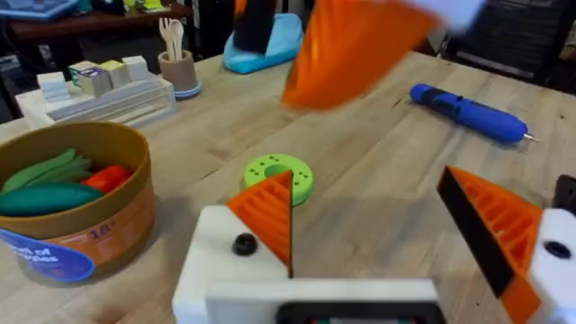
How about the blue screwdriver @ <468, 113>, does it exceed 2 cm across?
Yes.
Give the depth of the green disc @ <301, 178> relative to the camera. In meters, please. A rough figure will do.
0.41 m.
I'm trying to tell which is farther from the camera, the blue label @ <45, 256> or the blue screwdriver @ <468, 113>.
The blue screwdriver.
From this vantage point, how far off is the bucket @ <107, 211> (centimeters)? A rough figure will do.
26 cm.
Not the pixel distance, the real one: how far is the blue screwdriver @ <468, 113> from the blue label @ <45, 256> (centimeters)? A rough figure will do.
61 cm.
